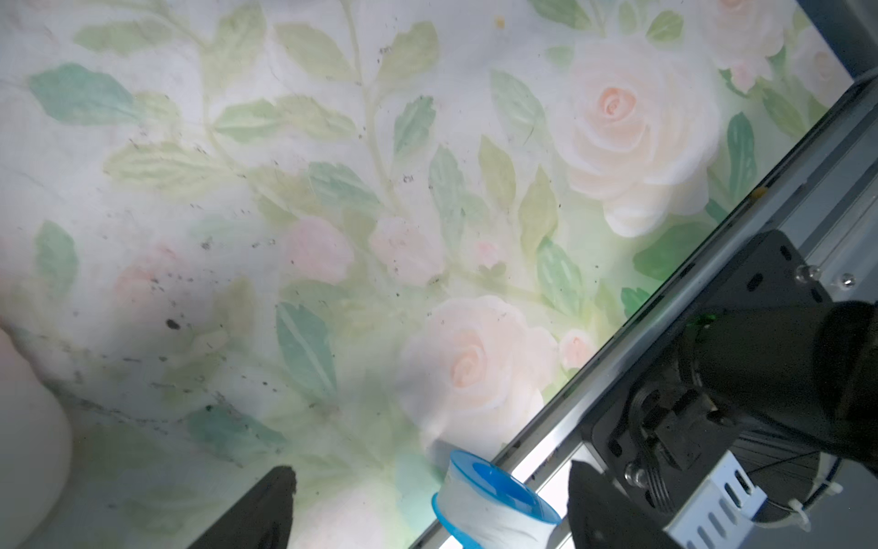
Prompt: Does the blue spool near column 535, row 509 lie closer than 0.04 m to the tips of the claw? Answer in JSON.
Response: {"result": false}

